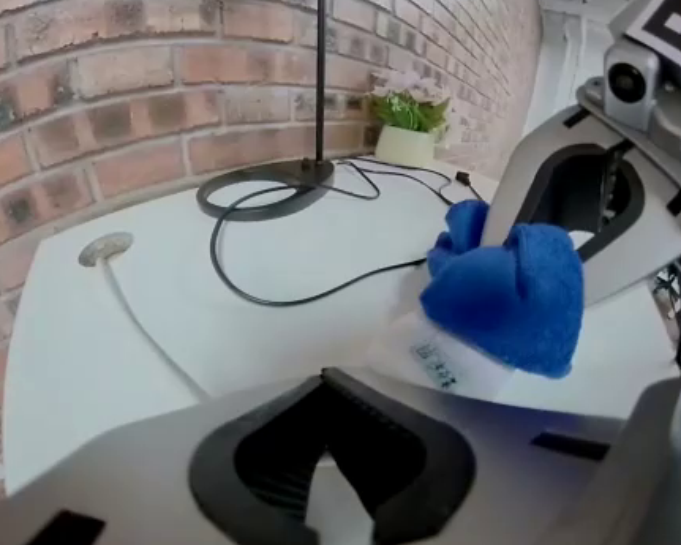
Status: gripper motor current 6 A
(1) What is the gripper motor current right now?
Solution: It's 6 A.
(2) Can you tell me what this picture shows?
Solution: Grippers are working over a white table by a brick wall, with a blue cloth held up at the right and a lamp stand, cables and a potted plant behind.
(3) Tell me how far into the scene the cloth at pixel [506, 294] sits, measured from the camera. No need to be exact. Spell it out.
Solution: seventy-six millimetres
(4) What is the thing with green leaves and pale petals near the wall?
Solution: It's a potted flowering plant.
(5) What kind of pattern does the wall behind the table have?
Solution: It has rows of reddish bricks separated by pale mortar lines.
